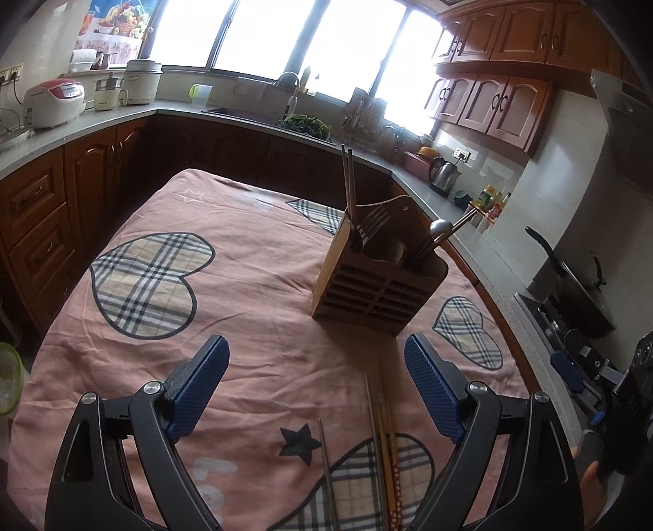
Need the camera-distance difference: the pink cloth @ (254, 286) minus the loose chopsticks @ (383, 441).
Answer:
12.3cm.
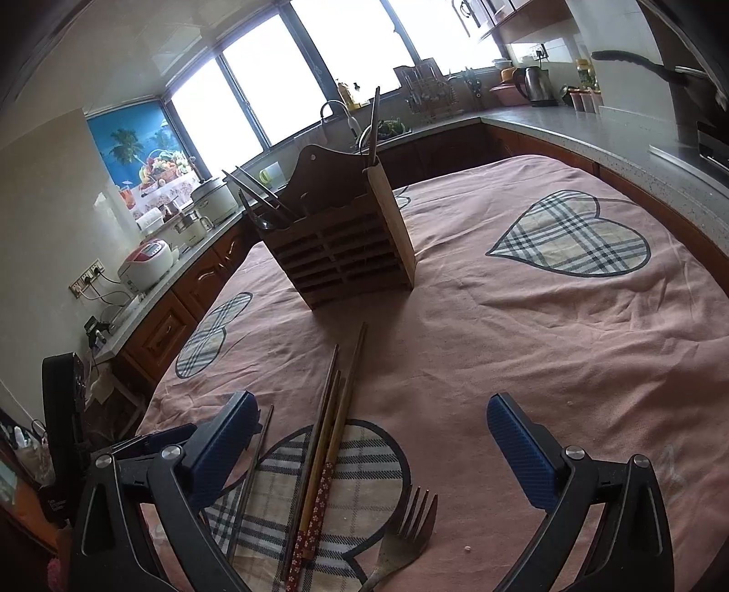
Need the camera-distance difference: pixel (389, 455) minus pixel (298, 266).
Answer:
-14.6cm.
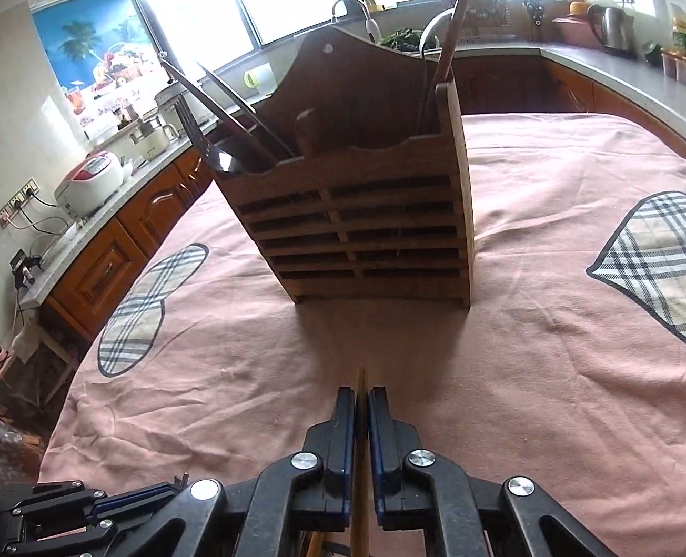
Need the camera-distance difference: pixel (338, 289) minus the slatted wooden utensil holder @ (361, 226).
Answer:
4.8cm.
